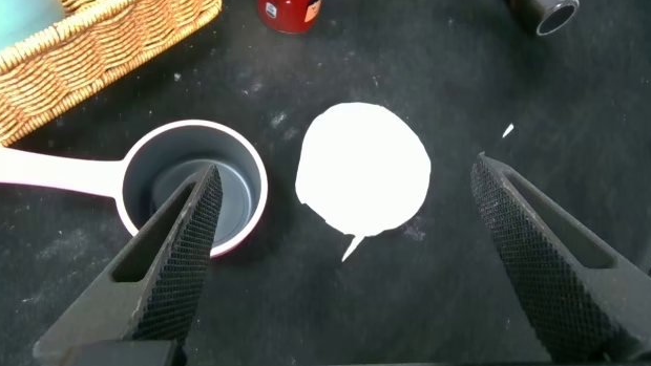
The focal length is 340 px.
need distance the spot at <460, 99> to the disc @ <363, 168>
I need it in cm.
16 centimetres
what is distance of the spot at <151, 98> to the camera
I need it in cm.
27 centimetres
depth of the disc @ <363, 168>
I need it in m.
0.26 metres
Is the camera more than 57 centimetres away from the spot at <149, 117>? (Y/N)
N
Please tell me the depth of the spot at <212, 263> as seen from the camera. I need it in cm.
24 centimetres
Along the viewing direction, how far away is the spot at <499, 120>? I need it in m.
0.35 metres
